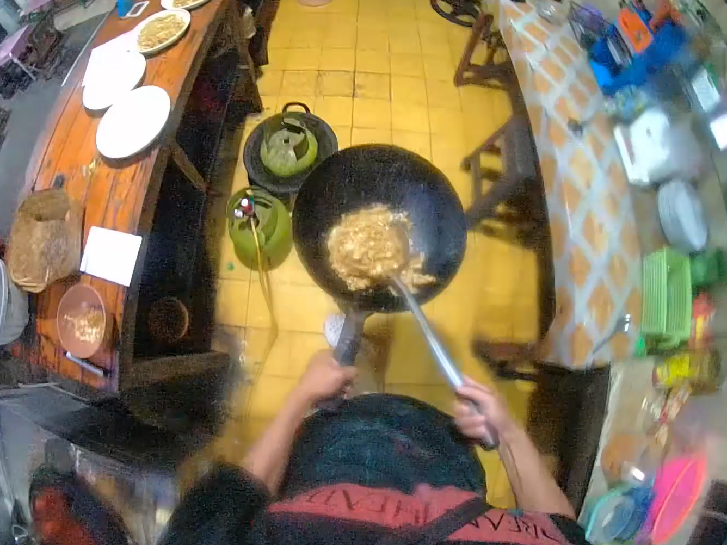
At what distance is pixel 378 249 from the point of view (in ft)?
2.221

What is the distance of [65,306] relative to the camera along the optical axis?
49.4cm

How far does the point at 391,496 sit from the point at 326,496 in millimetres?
60

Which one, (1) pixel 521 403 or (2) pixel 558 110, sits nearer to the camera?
(2) pixel 558 110

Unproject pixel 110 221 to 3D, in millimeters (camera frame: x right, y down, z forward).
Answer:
(-558, -110, 579)

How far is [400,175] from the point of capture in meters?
0.720

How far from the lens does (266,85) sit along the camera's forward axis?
1.479m

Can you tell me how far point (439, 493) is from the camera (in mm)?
274

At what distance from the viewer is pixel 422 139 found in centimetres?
149.2

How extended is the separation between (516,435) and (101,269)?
83.4 cm

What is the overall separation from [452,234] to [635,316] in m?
0.605

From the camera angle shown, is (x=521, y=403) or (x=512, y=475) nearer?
(x=512, y=475)

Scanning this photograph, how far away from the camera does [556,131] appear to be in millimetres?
795

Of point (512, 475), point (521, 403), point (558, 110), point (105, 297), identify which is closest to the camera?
point (512, 475)

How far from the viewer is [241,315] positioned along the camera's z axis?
1302mm

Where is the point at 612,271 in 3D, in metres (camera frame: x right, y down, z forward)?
(0.664, 0.004, 0.709)

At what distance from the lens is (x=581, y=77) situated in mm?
812

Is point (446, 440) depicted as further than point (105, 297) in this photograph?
No

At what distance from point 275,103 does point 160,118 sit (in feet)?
3.222

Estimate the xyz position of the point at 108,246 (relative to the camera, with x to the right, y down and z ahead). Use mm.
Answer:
(-543, -51, 565)

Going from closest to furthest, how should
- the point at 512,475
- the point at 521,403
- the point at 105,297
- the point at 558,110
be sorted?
the point at 512,475 < the point at 105,297 < the point at 558,110 < the point at 521,403

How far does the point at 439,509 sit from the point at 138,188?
787mm

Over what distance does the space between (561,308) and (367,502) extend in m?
0.734
